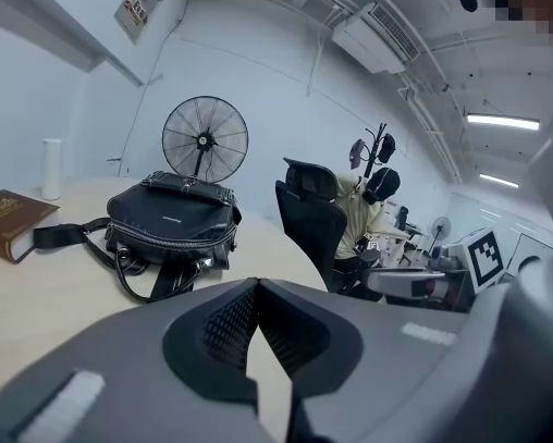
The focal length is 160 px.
The standing fan at (205,140) has a depth from the camera of 48 inches.
Of the spot at (373,315) and the bag at (172,225), the camera is farther from the bag at (172,225).
The spot at (236,133) has a depth from the camera of 50 inches.
Between the spot at (211,117) and the spot at (340,305), the object deeper in the scene is the spot at (211,117).
The camera's distance to the spot at (169,181) comes out to 13 inches.
The camera is separated from the spot at (155,219) by 10 inches.
The z-distance from the camera to the spot at (250,244) is 19 inches.
A straight line from the standing fan at (205,140) to the bag at (172,225) would be 49 inches long.
